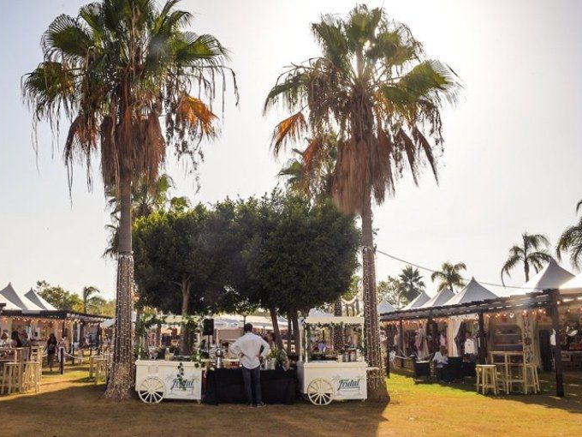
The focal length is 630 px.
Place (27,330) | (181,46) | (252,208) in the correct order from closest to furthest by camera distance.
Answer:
(181,46) → (252,208) → (27,330)

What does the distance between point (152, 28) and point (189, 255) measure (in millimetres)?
10149

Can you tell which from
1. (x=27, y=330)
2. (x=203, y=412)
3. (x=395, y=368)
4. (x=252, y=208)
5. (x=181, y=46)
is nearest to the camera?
(x=203, y=412)

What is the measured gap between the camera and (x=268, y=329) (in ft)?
133

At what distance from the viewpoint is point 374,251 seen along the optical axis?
16.3 metres

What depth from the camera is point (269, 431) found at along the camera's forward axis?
10518mm

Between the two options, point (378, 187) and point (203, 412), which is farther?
point (378, 187)

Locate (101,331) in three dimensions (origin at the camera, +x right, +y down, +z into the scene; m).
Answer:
(-16.07, 9.55, 52.36)

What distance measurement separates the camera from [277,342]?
24126 millimetres

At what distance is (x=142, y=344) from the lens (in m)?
14.9

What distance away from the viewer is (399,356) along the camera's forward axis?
101 ft

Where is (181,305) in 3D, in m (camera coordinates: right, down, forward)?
(-4.45, 3.52, 25.14)

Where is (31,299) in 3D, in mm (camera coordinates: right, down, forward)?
(-15506, 4831, 36679)

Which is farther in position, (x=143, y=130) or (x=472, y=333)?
(x=472, y=333)

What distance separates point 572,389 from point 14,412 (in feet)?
47.3

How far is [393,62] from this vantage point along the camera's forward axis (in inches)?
614

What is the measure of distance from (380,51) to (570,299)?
942 cm

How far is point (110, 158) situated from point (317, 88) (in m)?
5.29

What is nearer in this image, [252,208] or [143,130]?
[143,130]

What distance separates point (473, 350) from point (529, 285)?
3.42 meters

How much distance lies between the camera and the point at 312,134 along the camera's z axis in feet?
53.9

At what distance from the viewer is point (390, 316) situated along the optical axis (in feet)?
111

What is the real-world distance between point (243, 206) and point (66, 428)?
12826 mm
